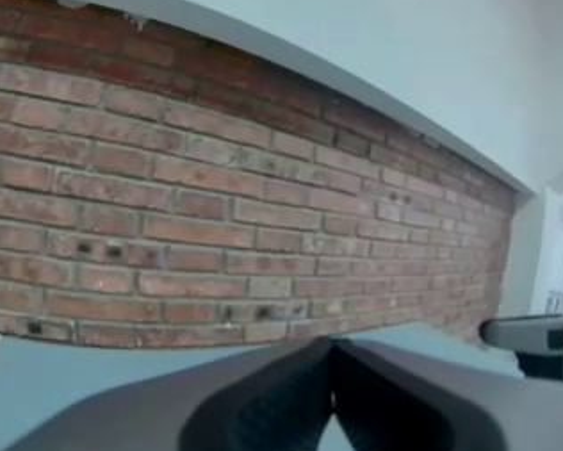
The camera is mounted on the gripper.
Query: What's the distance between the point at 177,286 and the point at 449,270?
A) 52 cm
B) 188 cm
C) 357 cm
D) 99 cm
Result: D) 99 cm
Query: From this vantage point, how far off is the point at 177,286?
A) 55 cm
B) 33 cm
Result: A) 55 cm
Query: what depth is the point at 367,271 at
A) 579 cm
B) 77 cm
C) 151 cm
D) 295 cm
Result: B) 77 cm
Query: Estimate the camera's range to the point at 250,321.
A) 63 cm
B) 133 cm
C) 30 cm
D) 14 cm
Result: A) 63 cm
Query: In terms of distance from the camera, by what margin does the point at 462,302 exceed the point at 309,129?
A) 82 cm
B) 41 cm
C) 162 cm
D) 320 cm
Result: B) 41 cm
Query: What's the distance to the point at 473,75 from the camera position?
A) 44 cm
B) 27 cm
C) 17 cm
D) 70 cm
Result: D) 70 cm
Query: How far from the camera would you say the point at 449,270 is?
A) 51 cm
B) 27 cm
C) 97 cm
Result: C) 97 cm
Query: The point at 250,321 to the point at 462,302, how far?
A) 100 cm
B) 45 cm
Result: A) 100 cm
